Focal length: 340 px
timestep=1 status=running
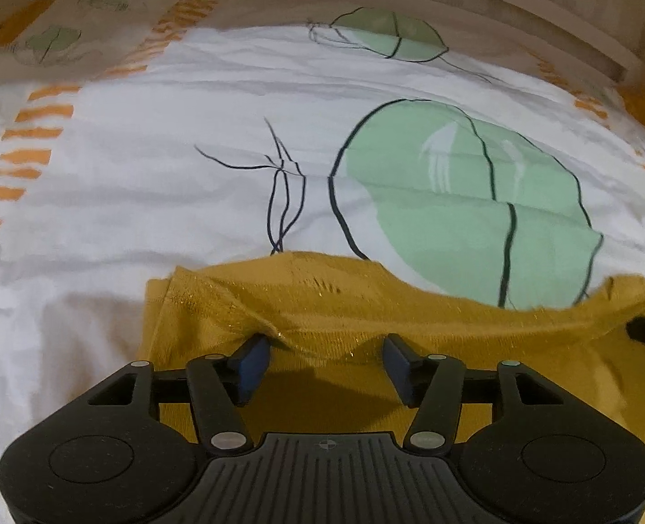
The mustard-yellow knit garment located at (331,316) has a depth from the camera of six inches.
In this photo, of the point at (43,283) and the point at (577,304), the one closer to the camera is the point at (43,283).
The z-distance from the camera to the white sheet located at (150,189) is nine inches.
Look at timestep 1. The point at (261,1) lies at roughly twenty-three inches from the camera.
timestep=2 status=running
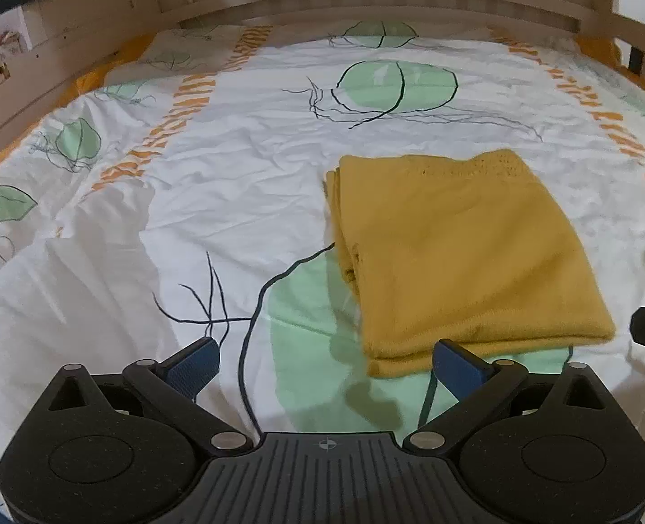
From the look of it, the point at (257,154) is seventeen inches from the camera.
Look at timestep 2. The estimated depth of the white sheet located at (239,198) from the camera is fifteen inches.
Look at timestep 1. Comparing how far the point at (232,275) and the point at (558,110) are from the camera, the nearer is the point at (232,275).
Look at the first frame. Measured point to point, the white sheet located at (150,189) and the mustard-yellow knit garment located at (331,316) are six inches apart.
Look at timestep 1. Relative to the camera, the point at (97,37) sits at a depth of sixteen inches.
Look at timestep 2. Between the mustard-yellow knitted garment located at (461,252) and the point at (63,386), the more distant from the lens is the mustard-yellow knitted garment located at (461,252).
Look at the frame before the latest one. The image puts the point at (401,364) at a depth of four inches.
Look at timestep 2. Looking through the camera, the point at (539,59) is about twenty-seven inches away.
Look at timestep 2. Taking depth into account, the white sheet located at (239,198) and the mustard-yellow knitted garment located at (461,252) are ten inches apart.
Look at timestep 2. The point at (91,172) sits nineteen inches from the camera.
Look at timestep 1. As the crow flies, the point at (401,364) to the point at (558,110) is twenty inches.
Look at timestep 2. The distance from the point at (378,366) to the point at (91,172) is twenty-three inches.
